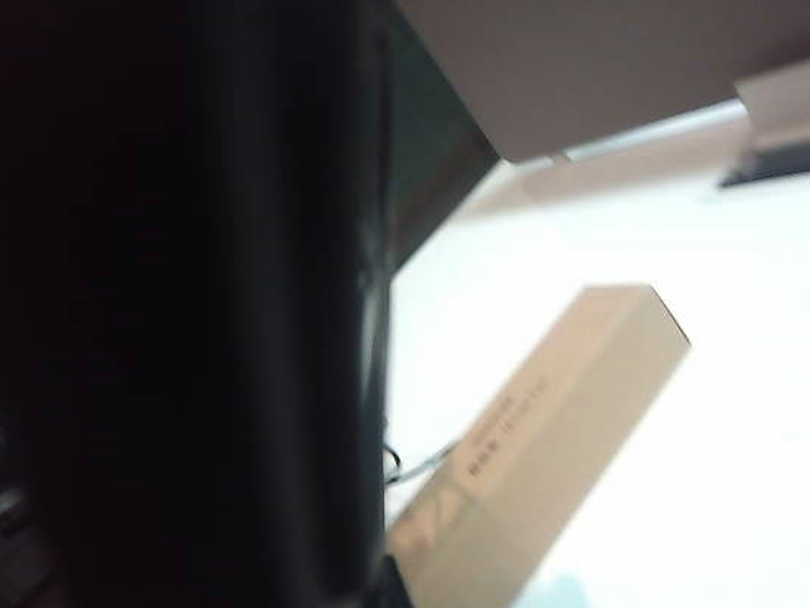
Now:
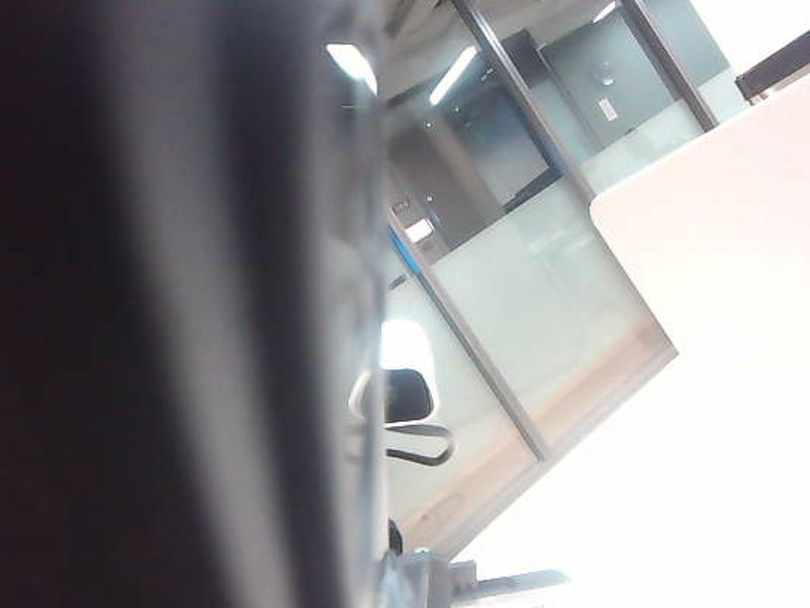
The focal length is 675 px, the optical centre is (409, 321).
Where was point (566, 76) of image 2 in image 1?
out of view
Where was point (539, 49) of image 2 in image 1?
out of view
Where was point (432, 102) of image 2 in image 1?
out of view
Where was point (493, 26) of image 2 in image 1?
out of view
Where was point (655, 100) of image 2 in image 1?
out of view
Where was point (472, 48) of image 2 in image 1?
out of view
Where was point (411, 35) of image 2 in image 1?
out of view
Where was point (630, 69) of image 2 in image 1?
out of view
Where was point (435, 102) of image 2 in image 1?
out of view
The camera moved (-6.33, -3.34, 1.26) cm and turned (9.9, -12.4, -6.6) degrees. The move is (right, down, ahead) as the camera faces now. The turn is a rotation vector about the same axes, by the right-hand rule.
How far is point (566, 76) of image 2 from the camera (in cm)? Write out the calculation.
Same point in image 1: out of view, so can't triangulate
Estimated depth: about 372.2 cm
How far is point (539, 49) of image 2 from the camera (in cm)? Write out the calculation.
Same point in image 1: out of view, so can't triangulate
Estimated depth: about 369.3 cm
